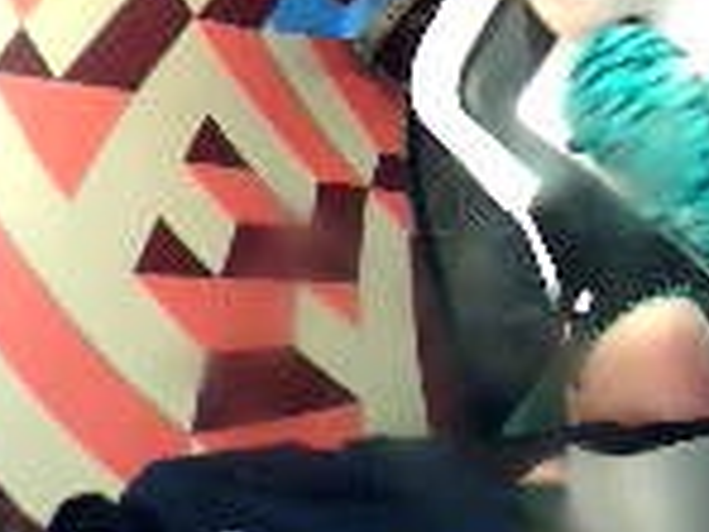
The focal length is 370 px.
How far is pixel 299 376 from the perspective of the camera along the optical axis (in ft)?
3.987

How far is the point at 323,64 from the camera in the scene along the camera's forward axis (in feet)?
6.181

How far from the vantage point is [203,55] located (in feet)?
4.776

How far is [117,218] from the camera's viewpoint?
1.098 meters

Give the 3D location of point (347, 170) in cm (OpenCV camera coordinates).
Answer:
(-3.7, -46.8, 178.4)

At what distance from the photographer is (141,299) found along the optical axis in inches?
41.38

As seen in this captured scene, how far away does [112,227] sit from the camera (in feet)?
3.534

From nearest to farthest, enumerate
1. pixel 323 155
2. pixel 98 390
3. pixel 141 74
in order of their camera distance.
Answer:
pixel 98 390 < pixel 141 74 < pixel 323 155

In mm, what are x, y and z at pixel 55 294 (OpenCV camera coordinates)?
(-843, 132, 903)

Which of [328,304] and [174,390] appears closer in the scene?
[174,390]

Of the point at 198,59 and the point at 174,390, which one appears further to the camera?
the point at 198,59

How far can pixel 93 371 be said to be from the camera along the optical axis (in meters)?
0.892

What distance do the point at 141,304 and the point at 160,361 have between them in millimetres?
180

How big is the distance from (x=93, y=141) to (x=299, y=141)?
0.898 meters

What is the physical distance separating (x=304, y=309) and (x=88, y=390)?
737 millimetres

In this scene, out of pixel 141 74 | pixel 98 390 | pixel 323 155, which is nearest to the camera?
pixel 98 390

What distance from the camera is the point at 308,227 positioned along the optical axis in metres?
1.532

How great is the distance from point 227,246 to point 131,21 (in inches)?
43.81

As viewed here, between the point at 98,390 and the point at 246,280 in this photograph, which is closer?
the point at 98,390

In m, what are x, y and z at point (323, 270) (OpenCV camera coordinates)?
(-0.122, 0.021, 1.483)

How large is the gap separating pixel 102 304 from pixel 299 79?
1.425 meters

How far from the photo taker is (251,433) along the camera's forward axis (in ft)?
3.437

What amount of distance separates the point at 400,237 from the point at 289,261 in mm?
628
